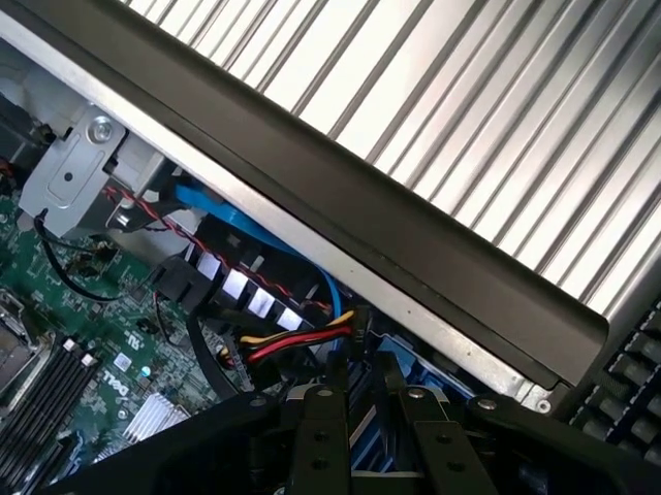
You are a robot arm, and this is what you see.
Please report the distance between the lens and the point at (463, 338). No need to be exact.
16 cm

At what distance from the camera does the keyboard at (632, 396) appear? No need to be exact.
28 cm

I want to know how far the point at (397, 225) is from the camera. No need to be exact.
16 cm

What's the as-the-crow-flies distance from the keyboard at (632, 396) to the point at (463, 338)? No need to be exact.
21 cm

